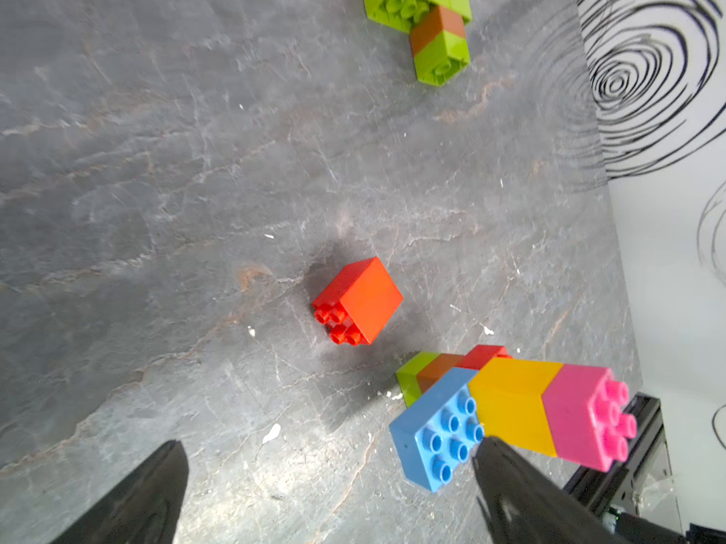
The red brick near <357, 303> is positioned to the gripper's right.
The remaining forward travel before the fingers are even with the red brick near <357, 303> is 91 millimetres.
